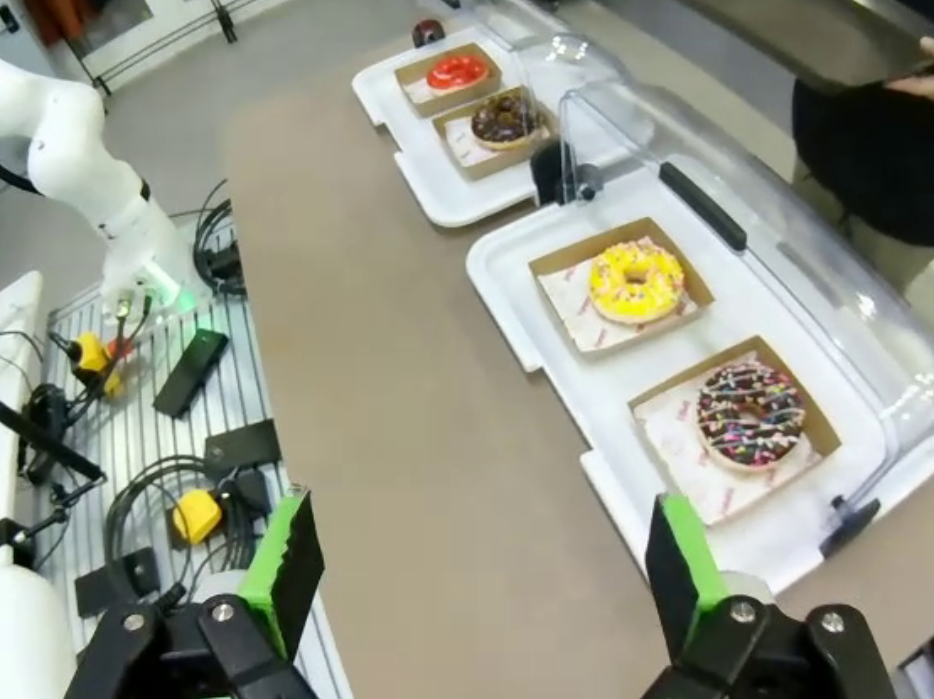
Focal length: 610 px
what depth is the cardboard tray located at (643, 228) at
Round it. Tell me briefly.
The range from the camera to the cardboard tray located at (643, 228) is 62 centimetres.
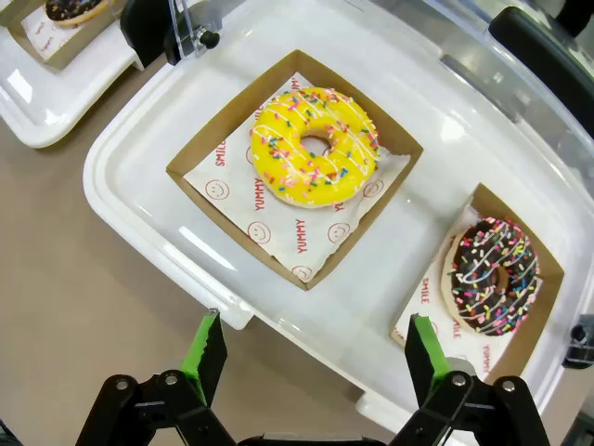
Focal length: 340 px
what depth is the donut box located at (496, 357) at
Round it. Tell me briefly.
The range from the camera to the donut box located at (496, 357) is 25 centimetres.
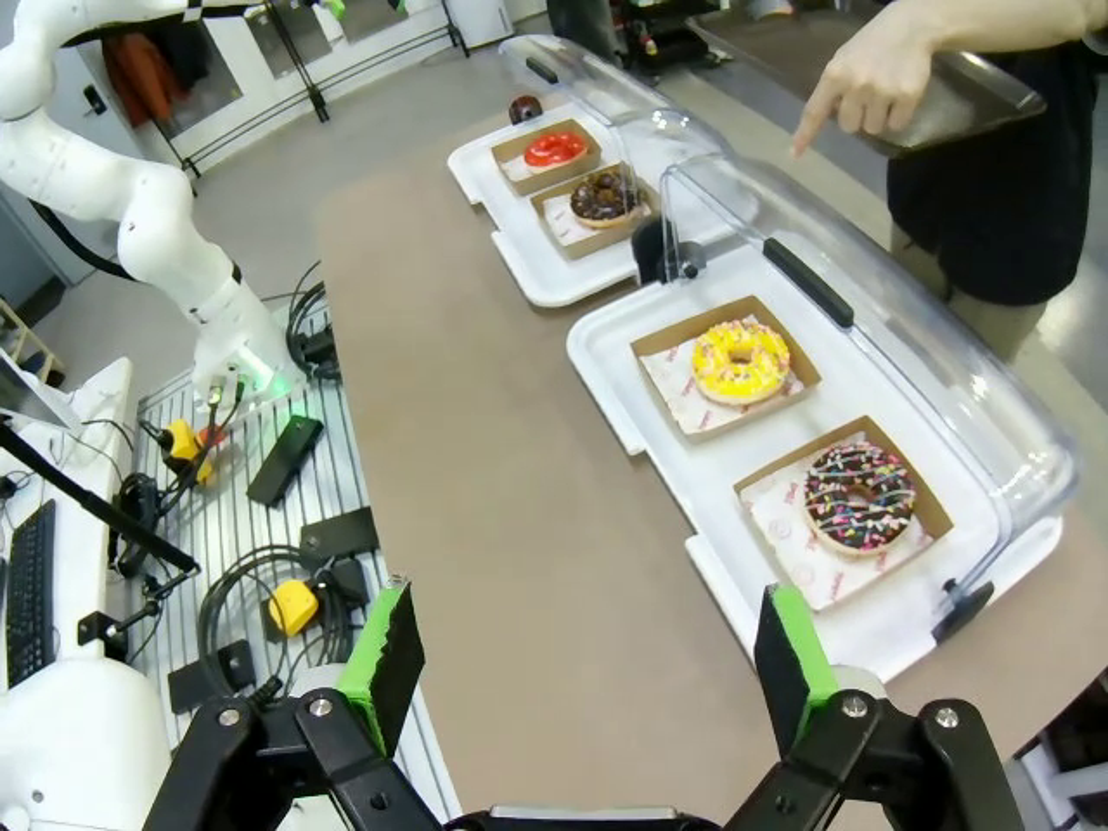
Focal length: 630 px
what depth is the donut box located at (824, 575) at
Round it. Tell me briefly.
The range from the camera to the donut box located at (824, 575) is 46 centimetres.
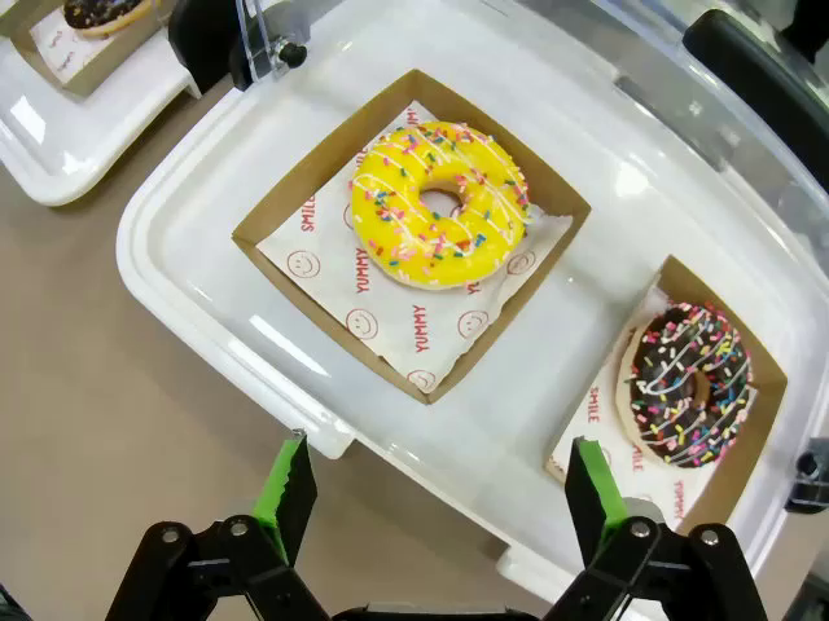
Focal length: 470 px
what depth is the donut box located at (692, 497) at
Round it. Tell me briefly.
The range from the camera to the donut box located at (692, 497) is 25 centimetres.
